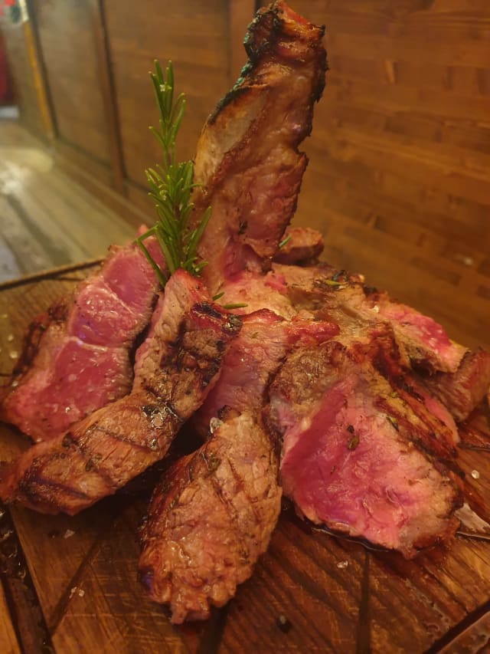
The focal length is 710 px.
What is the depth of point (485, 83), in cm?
38.3
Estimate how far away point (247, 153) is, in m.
0.315
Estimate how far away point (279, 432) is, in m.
0.280
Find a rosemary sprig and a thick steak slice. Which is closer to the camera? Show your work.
Rosemary sprig: at (172, 187), depth ≈ 30.3 cm
Thick steak slice: at (222, 480), depth ≈ 26.2 cm
Depths: 26.2 < 30.3
Closer: thick steak slice
